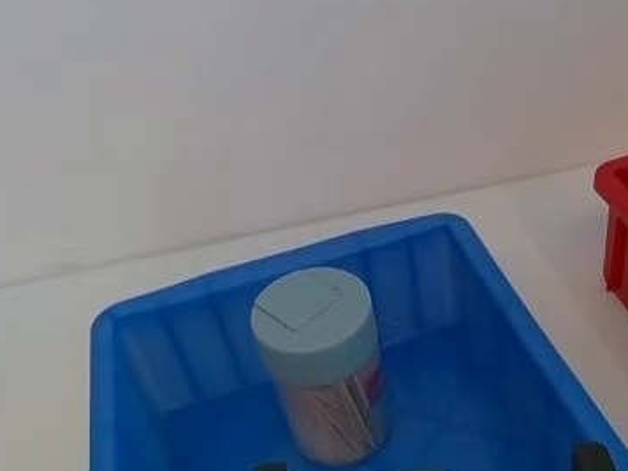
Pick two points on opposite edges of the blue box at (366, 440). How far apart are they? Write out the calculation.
True size ≈ 17.8 cm
Edges: (90, 470), (601, 415)
Apparent size = √((601 - 90)² + (470 - 415)²) = 514 px
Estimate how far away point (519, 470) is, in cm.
30.0
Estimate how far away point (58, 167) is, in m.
0.408
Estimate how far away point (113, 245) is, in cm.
44.7
